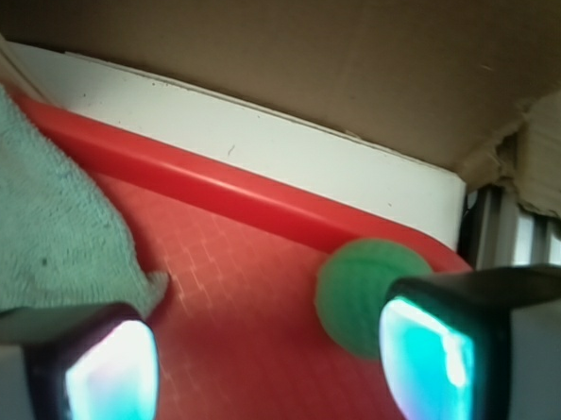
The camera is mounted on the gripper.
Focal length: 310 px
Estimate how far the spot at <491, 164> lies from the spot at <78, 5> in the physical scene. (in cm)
19.8 cm.

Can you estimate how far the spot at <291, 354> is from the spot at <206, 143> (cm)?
9.9 cm.

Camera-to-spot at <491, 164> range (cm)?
13.8 cm.

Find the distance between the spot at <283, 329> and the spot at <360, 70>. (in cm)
10.5 cm.

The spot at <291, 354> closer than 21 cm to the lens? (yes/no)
Yes.

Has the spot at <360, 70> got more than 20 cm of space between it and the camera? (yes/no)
No.

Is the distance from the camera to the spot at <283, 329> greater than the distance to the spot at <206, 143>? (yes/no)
No.

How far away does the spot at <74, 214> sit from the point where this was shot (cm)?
11.2 cm.

